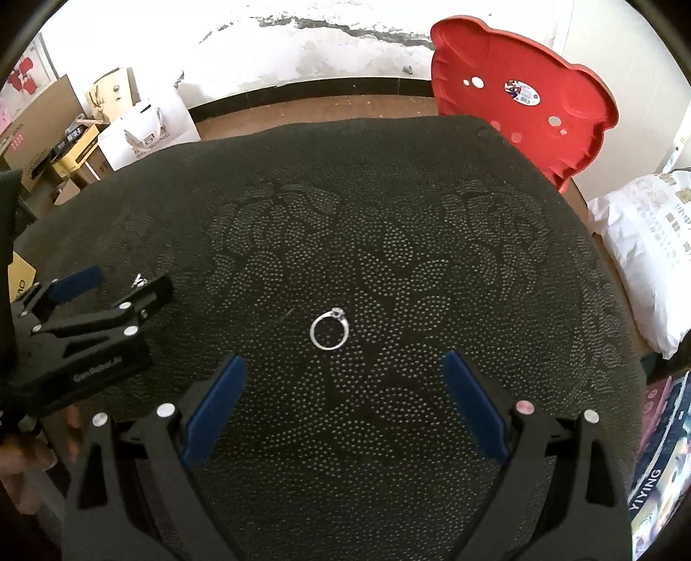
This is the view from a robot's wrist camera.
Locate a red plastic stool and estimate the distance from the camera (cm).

x=523, y=95, 25.9 centimetres

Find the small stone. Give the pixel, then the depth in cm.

x=329, y=330, 13.5 centimetres

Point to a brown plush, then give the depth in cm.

I don't see the brown plush anywhere in the frame.

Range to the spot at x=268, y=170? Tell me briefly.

The depth is 19.5 centimetres.

